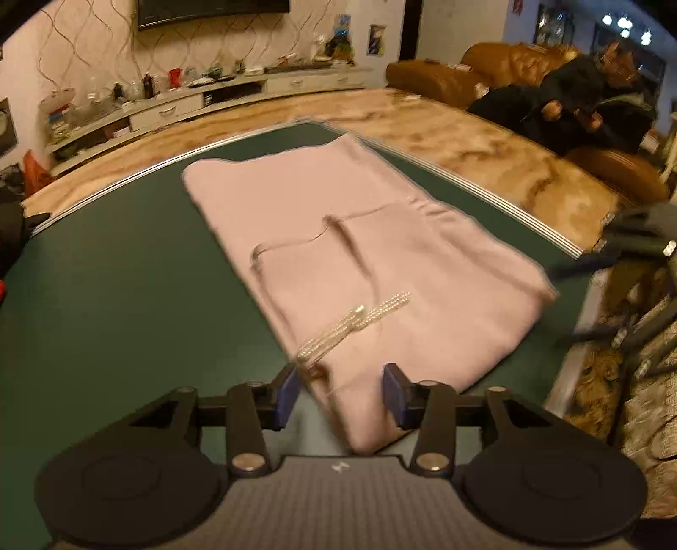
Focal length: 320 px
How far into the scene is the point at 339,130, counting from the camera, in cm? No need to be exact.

51

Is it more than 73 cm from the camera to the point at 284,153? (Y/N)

N.

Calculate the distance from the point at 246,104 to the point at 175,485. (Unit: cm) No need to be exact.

218

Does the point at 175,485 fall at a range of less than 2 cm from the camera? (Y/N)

N.

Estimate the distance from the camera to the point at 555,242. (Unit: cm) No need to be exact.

32

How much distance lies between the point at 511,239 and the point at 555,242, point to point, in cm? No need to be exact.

7

